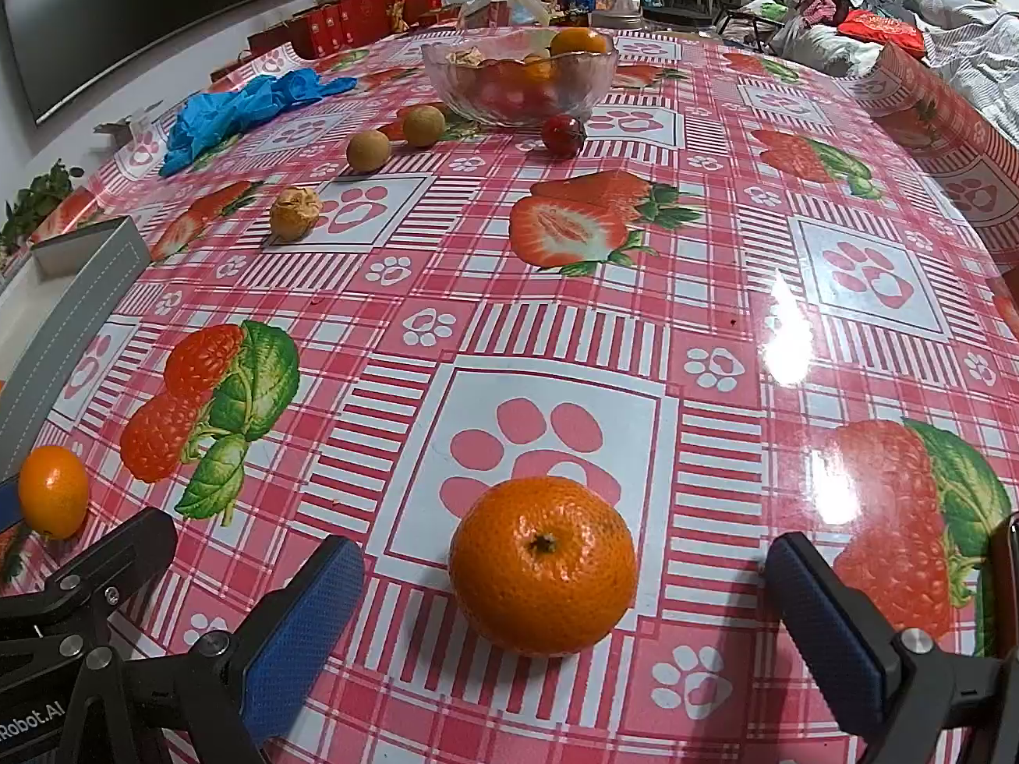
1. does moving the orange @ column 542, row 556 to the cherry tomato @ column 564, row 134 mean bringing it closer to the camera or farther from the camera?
farther
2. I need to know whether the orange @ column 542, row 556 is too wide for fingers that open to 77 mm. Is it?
no
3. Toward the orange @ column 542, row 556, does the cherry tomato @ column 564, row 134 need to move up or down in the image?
down
